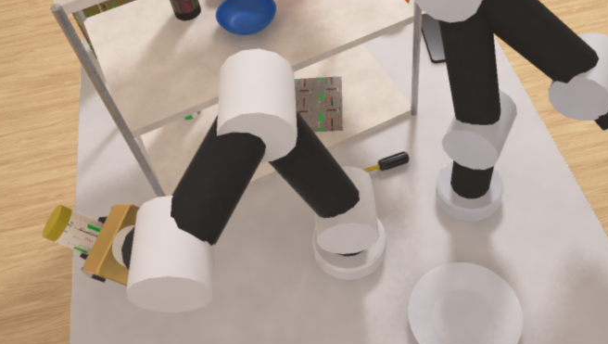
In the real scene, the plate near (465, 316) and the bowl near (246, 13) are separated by 57.0 cm, point to point.
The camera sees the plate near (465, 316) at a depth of 88.6 cm.
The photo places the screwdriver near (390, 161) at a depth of 103.9 cm.
